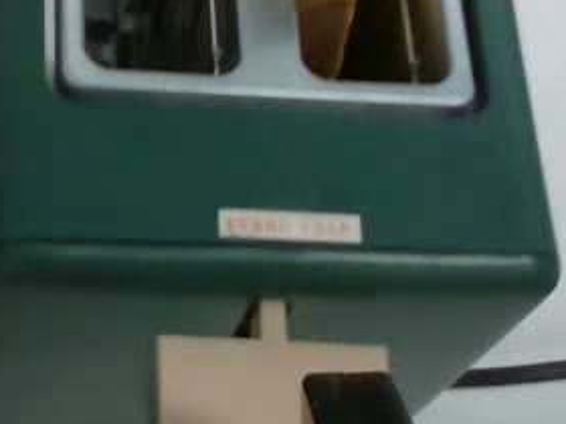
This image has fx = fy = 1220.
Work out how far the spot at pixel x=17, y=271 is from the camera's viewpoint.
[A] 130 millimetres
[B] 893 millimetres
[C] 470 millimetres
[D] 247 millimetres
D
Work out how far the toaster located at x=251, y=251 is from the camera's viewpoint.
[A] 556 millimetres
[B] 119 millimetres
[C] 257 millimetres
C
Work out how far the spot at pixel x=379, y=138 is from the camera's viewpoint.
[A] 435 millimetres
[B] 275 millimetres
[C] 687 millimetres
B
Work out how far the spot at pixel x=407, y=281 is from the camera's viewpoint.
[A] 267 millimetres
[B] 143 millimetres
A
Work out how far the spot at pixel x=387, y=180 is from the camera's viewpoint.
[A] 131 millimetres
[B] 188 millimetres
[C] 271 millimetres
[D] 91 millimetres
C
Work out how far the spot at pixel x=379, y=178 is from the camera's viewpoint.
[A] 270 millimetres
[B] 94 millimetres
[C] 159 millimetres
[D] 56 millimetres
A
